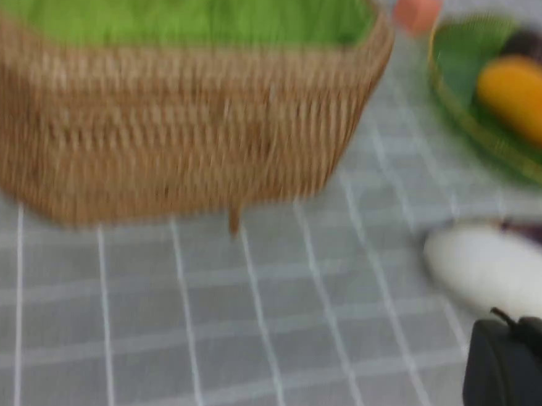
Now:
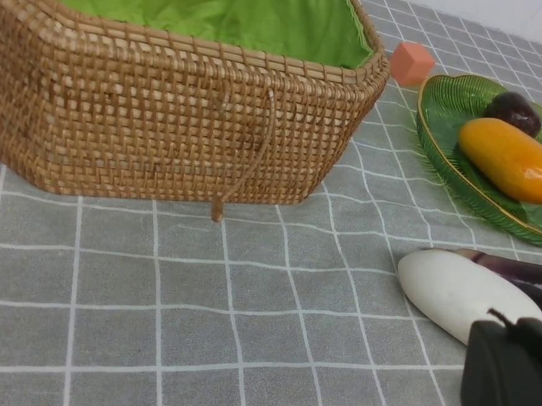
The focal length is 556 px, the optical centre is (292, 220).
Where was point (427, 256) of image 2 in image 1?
[453, 236]
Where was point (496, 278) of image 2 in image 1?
[526, 248]
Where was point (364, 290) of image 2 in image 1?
[394, 273]
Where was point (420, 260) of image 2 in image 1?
[446, 240]
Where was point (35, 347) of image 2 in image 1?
[80, 391]
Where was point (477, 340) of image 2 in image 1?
on the gripper
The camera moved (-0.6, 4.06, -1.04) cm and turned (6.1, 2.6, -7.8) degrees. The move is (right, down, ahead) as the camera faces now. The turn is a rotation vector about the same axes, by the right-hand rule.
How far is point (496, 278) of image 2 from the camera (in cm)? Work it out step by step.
In image 1: (526, 248)
Lens distortion: small
Corrected for the turn = (526, 248) rotated by (-6.1, -2.6, 7.8) degrees = (490, 337)
Shift in y = 337 - 278 = 59 px
Pixels from centre = 337 - 220 = 117 px
Depth = (focal length · move down - pixels from centre · move ahead) / shift = (556 · 4.06 - 117 · (-1.04)) / 59 = (2257.36 - (-121.68)) / 59 = 2379.04 / 59 = 40.3 cm
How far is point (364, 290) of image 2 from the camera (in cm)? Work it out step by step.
In image 1: (394, 273)
Lens distortion: small
Corrected for the turn = (394, 273) rotated by (-6.1, -2.6, 7.8) degrees = (357, 345)
Shift in y = 345 - 290 = 55 px
Pixels from centre = 345 - 220 = 125 px
Depth = (focal length · move down - pixels from centre · move ahead) / shift = (556 · 4.06 - 125 · (-1.04)) / 55 = (2257.36 - (-130)) / 55 = 2387.36 / 55 = 43.4 cm
